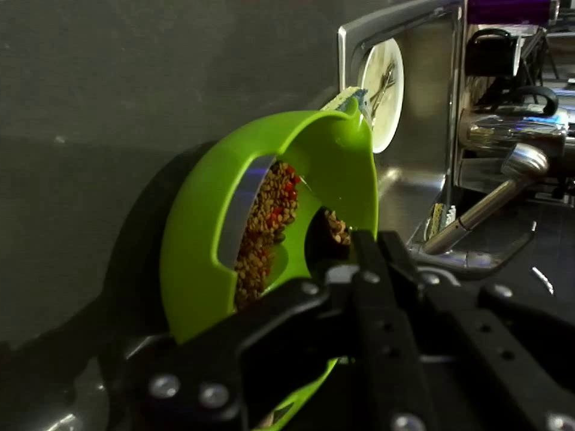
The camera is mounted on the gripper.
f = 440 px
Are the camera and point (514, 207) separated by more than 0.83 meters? yes
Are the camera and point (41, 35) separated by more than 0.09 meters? yes
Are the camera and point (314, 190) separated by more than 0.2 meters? yes
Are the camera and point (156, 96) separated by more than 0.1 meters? yes
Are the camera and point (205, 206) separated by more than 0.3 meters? no
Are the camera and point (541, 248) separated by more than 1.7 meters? no
